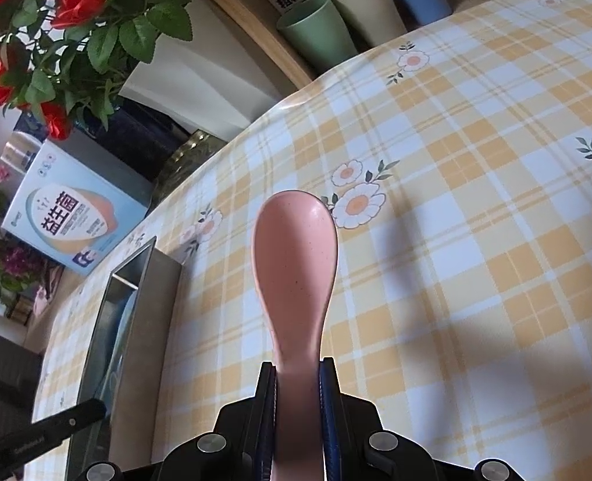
please estimate depth for pixel (31, 392)
Tell me briefly.
Answer: About 65.8 cm.
Which one is closer to the lens, pixel (345, 45) or pixel (588, 148), in this image? Answer in a sentence.
Answer: Pixel (588, 148) is closest.
Given 6 cm, is the pink spoon located at (296, 274) nearer the camera than that? Yes or no?
Answer: no
Pixel (371, 305) and pixel (207, 456): which is further from the camera? Answer in a sentence.
Answer: That would be pixel (371, 305).
